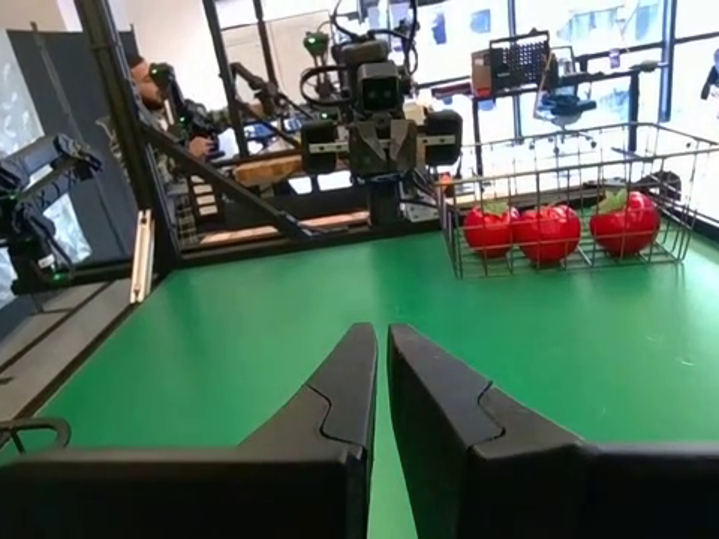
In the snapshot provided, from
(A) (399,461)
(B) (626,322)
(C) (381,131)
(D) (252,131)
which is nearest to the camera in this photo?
(A) (399,461)

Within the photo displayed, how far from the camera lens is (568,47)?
3.88 m

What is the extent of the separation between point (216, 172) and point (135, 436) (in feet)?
1.44

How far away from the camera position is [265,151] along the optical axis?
2032 mm

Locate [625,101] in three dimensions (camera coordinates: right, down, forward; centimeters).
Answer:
(215.1, -136.4, 397.9)

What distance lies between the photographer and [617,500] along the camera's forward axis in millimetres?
36

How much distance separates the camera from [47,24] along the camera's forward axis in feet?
9.41

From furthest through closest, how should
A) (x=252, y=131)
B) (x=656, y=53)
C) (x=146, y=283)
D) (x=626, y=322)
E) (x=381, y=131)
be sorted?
1. (x=656, y=53)
2. (x=252, y=131)
3. (x=146, y=283)
4. (x=381, y=131)
5. (x=626, y=322)

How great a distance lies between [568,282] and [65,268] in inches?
31.50

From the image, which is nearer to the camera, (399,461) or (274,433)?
(274,433)

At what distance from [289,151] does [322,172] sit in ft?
4.62

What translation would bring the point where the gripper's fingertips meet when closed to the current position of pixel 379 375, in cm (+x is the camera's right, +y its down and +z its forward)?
(1.0, 7.0, 29.9)

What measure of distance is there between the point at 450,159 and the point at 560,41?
3983 millimetres

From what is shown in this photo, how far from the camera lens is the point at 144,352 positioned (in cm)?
53.8

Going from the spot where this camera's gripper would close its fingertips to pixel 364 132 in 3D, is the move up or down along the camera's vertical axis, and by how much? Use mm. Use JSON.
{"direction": "up", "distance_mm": 171}

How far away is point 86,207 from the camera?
3536 mm

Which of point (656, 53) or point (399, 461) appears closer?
point (399, 461)

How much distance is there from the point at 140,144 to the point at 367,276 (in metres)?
0.40

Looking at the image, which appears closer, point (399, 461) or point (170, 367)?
point (399, 461)

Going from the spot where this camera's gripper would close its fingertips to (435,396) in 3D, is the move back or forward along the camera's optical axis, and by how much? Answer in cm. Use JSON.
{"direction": "back", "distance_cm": 3.7}

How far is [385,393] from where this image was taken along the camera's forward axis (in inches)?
15.78

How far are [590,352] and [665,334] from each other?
0.225 ft

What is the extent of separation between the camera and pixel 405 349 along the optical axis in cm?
9.1

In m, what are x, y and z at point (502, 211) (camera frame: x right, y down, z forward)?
(0.175, -0.071, 0.601)

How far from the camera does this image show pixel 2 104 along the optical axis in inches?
102.79

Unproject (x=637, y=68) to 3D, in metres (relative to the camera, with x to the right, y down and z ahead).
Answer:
(2.193, -1.591, 3.878)

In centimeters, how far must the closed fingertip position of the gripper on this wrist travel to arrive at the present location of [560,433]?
5.1
